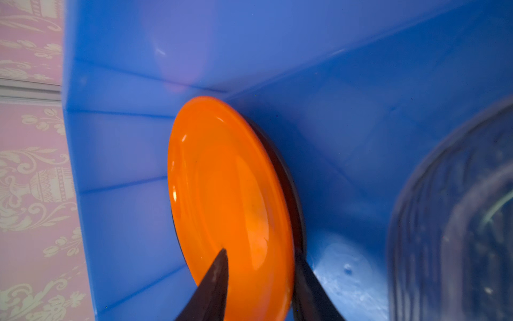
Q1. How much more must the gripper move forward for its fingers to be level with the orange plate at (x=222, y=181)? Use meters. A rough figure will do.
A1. Estimated 0.06 m.

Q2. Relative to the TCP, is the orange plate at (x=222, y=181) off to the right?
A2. No

